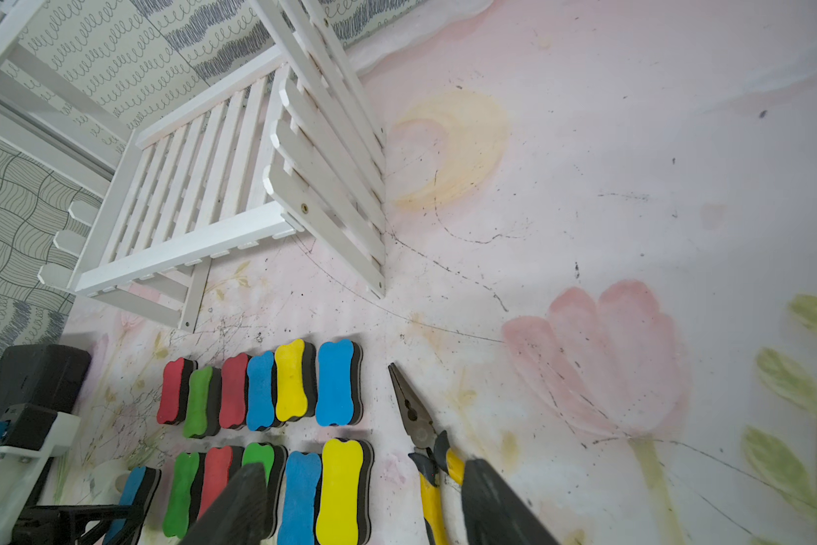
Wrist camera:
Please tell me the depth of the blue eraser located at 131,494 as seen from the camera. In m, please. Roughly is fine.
0.34 meters
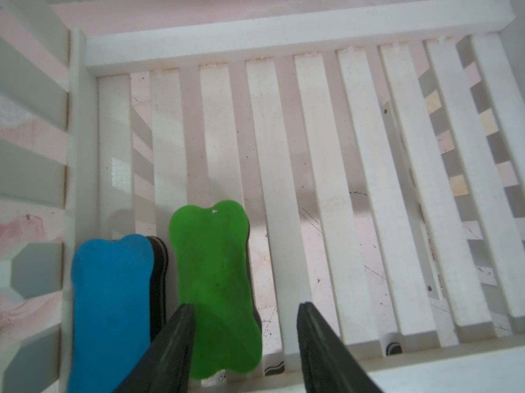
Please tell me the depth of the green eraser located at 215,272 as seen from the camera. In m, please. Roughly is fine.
0.10 meters
